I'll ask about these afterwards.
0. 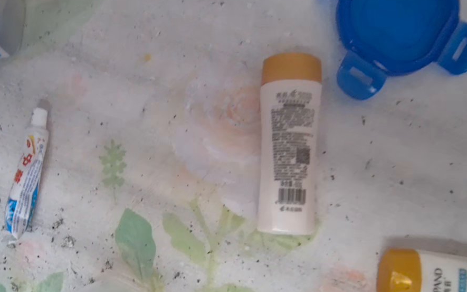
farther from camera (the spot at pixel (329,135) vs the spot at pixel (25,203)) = the spot at pixel (329,135)
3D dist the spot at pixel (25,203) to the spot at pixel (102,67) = 0.119 meters
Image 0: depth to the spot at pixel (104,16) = 0.299 meters
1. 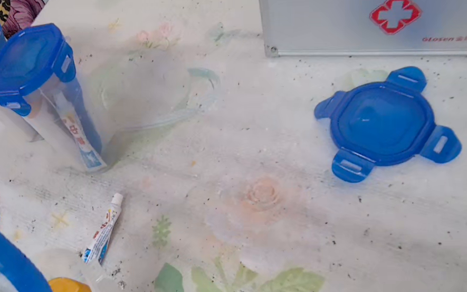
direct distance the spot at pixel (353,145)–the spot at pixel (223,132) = 0.136 meters
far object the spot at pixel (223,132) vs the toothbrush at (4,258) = the spot at pixel (223,132)
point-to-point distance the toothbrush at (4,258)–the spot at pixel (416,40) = 0.413 meters
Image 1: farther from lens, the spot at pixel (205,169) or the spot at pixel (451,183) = the spot at pixel (205,169)
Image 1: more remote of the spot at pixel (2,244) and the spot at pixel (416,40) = the spot at pixel (416,40)
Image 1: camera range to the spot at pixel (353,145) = 0.373 meters
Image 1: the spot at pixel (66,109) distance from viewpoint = 0.362 meters
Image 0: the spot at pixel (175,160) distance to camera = 0.282 meters
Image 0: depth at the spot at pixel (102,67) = 0.290 meters
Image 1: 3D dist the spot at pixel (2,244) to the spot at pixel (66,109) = 0.238 meters
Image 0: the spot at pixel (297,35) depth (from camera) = 0.312 meters
